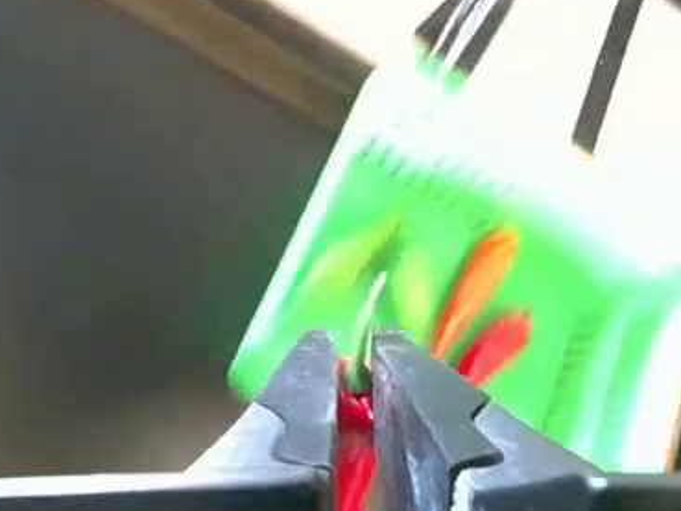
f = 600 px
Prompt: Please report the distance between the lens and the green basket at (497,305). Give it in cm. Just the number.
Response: 26.1

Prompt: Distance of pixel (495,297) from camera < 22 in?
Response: Yes

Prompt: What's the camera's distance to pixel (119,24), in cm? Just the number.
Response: 22.3

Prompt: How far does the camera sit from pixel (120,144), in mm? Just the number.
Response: 217

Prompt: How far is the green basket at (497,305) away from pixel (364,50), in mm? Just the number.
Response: 121

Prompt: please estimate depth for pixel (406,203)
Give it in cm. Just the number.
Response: 23.9

